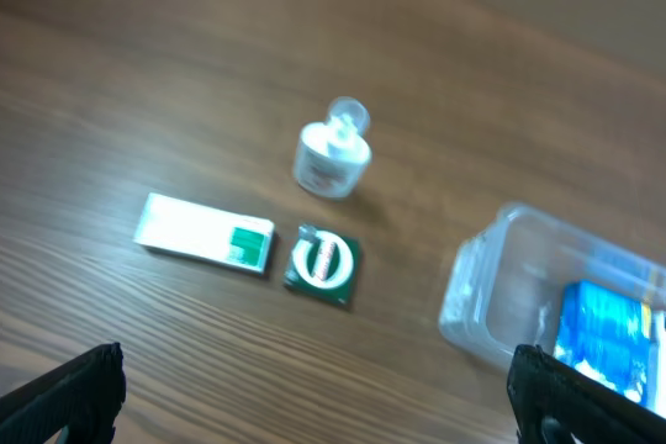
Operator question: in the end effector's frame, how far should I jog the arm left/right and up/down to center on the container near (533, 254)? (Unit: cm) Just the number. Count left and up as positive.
(-24.4, -16.0)
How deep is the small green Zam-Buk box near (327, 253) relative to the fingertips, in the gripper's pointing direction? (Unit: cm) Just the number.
26.9
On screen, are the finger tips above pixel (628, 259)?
no
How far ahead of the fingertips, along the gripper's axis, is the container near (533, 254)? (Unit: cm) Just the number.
32.1
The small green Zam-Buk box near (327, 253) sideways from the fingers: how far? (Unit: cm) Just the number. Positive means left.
-0.9
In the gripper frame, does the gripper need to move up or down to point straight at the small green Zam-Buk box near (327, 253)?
down
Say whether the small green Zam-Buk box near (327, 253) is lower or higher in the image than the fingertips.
higher
